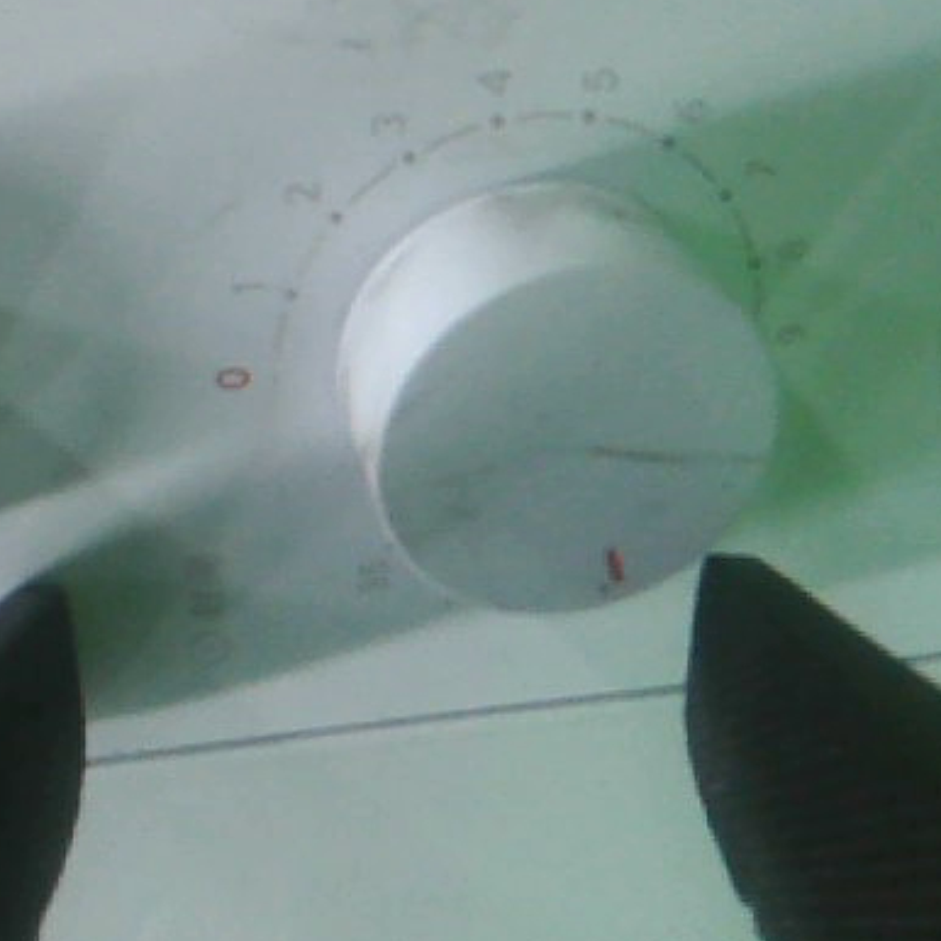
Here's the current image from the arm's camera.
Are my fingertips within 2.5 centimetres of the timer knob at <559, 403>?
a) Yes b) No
b)
